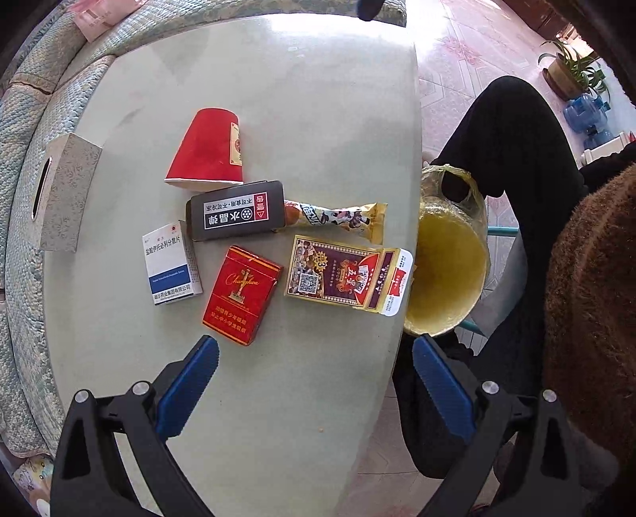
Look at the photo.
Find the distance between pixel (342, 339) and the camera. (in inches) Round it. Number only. 10
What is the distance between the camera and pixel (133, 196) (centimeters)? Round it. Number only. 26
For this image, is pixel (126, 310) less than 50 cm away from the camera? Yes
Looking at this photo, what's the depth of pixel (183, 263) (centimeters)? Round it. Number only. 24
